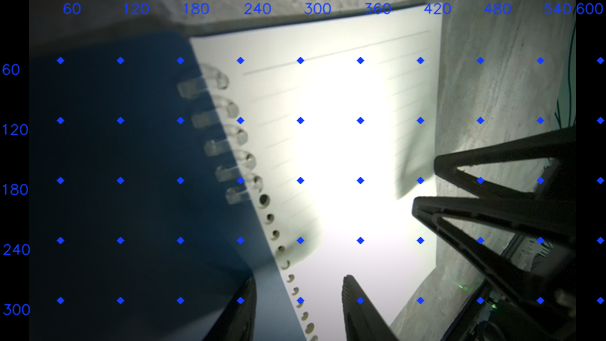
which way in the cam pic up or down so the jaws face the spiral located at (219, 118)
up
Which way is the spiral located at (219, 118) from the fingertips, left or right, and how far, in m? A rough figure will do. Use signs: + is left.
0.03
